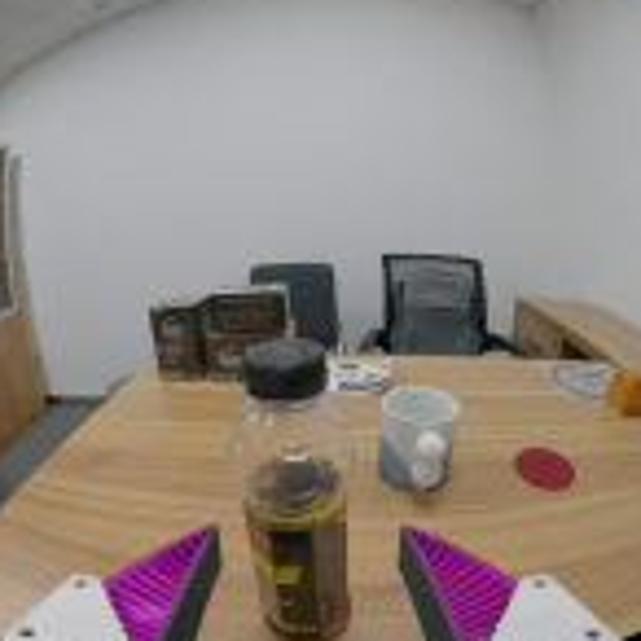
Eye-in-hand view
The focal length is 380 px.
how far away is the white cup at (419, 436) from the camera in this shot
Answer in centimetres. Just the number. 36.7
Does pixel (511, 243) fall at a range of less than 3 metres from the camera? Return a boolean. true
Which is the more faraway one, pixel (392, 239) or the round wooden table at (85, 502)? pixel (392, 239)
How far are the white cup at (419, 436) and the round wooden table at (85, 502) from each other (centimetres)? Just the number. 39.5
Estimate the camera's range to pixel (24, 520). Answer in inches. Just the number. 12.1
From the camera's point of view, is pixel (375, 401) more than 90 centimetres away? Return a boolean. false
